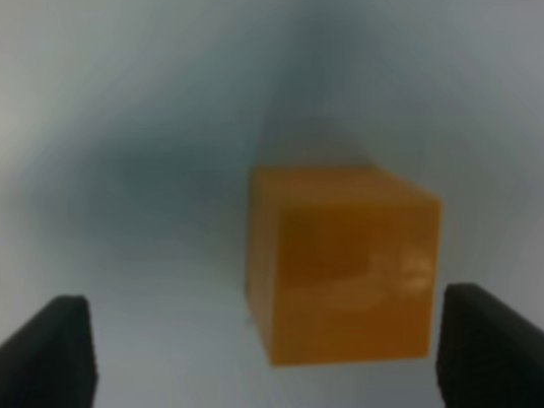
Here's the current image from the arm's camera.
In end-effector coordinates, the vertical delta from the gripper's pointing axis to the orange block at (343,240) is 3 mm up.
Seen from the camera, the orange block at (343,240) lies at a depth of 143 mm.
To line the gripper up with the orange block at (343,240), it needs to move 22 mm to the right.
